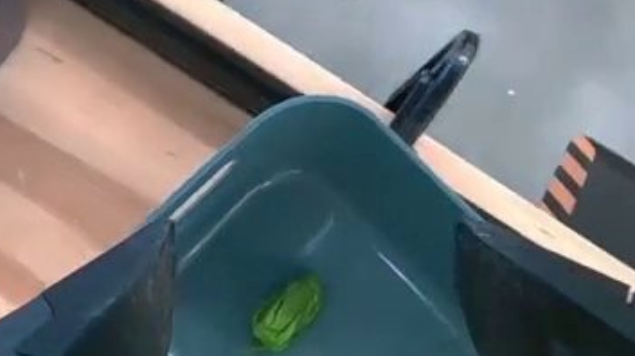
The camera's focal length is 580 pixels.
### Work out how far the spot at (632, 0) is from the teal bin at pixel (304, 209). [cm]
140.9 centimeters

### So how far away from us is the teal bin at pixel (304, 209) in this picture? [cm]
That's 29.7 centimeters.

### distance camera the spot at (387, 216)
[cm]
That's 28.1 centimeters.

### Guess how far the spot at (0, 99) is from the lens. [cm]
I'd estimate 28.1 centimeters.

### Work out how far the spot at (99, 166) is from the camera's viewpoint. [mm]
Its depth is about 286 millimeters.

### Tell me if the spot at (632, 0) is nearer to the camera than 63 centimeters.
no

